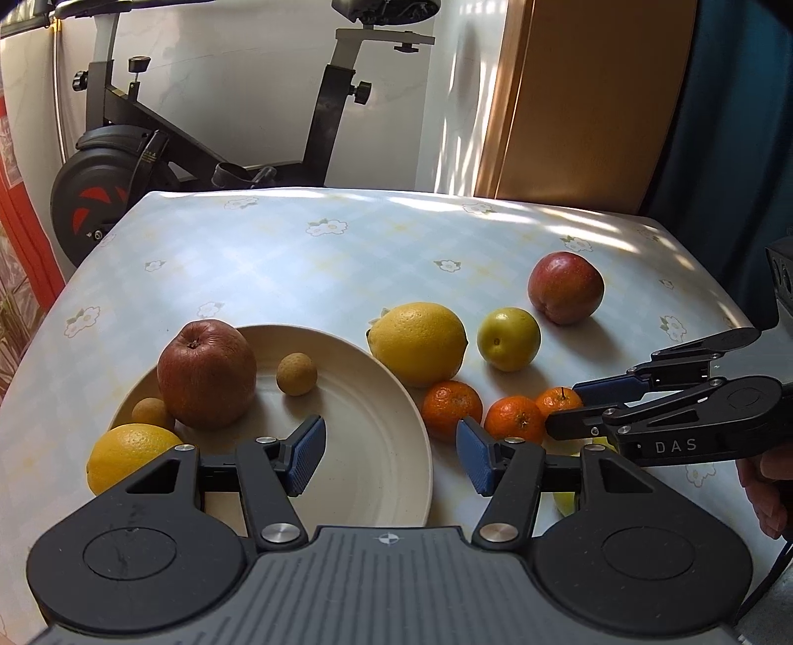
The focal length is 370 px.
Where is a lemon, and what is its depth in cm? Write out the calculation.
Position in the image: (420, 341)
Endpoints: (388, 311), (455, 373)
Size in the image = √((455 - 388)² + (373 - 311)²) = 91 px
True size ≈ 5.9 cm
Distance from the camera = focal length × true size / size in the image = 370 × 5.9 / 91 = 24.0 cm
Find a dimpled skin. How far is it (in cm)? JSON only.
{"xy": [565, 288], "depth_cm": 28.5}
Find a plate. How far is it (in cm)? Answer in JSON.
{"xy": [372, 478], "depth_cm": 20.3}
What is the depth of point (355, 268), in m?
0.348
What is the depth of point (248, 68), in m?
0.783
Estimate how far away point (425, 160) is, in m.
0.977
